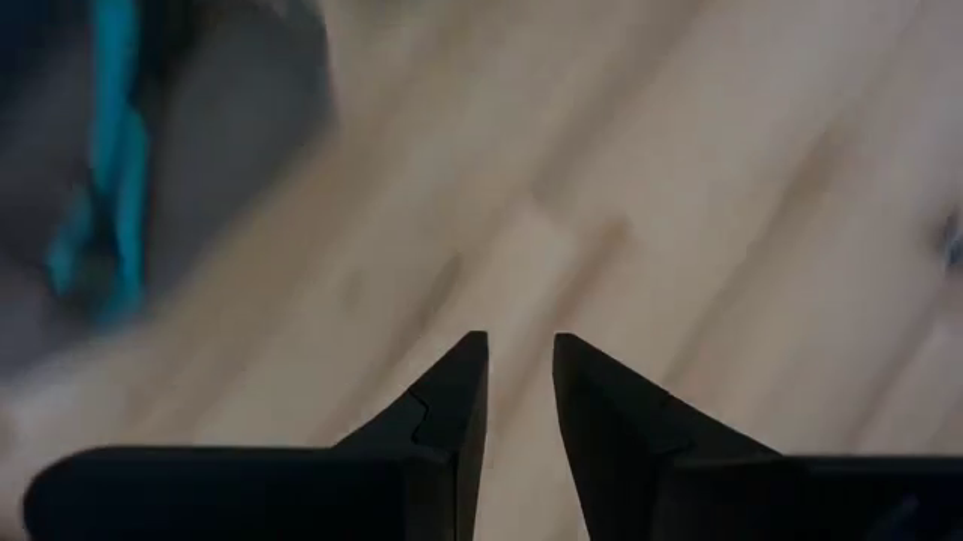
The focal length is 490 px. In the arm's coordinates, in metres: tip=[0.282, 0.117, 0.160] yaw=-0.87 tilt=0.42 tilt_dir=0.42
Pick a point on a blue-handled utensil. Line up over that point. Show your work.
Blue-handled utensil: pixel (107, 179)
Where the gripper would land: (468, 324)
Gap right in the picture ≈ -0.188 m
Gap up in the picture ≈ 0.078 m
Picture right, in the arm's axes = (cos(yaw), sin(yaw)) = (cos(-0.87), sin(-0.87)) = (0.645, -0.764)
Picture up, in the arm's axes = (-sin(yaw), cos(yaw)) = (0.764, 0.645)
Move = gap right × picture right + gap up × picture up = -0.188 × (0.645, -0.764) + 0.078 × (0.764, 0.645) = (-0.062, 0.194) m
Target = tip + move = (0.282, 0.117) + (-0.062, 0.194) = (0.220, 0.311) m
Distance to move = √((-0.062)² + 0.194²) = 0.204 m
Lined up before the move (within 0.02 m)? 0.204 ≥ 0.02, so no
